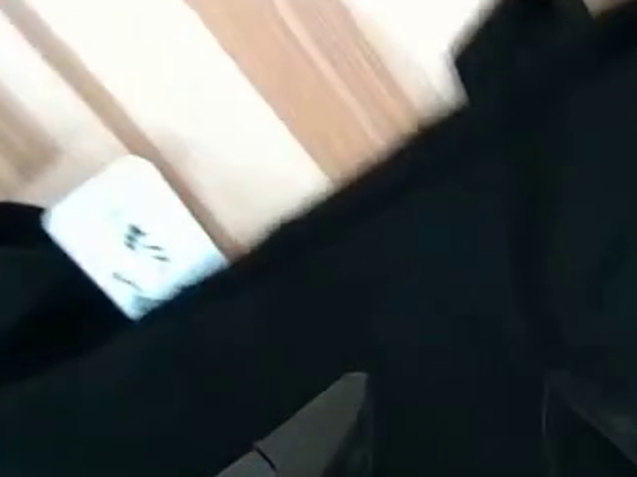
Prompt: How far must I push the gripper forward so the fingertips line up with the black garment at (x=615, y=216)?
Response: 9.5 cm or so.

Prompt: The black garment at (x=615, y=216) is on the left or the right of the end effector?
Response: It's right for the black garment at (x=615, y=216).

